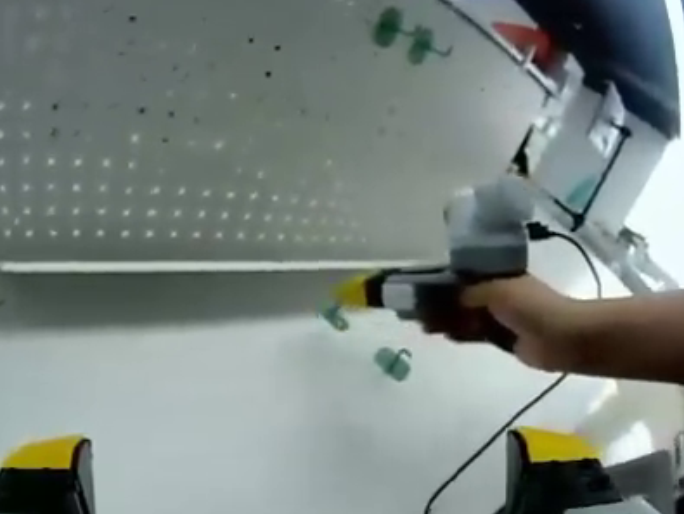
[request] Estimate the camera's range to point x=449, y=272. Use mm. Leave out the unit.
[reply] 297
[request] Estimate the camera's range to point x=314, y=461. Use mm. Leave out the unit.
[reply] 277
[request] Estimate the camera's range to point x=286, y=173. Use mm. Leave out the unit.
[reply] 381
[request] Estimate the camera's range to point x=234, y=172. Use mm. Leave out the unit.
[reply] 348
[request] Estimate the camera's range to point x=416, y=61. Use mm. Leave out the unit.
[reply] 361
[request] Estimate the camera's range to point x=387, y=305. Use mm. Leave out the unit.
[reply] 307
